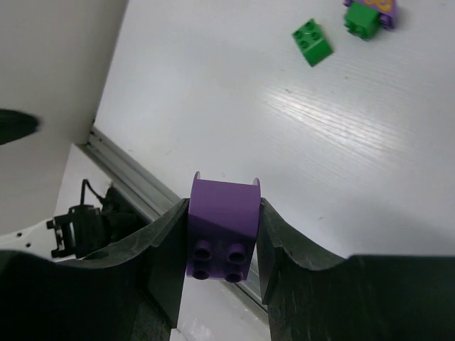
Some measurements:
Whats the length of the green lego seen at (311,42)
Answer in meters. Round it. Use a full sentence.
A ruler laid along the green lego seen at (311,42) would read about 0.05 meters.
